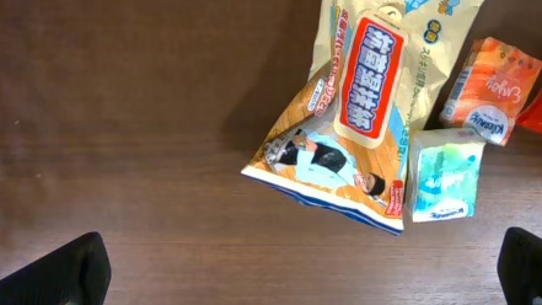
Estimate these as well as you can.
Which side edge of the image, right or left, would the small packet seen at (498, 74) reach first if pushed sideways along the shortest route out?
Right

After spinning the image half a turn, is the small packet seen at (498, 74) on the right-hand side?
No

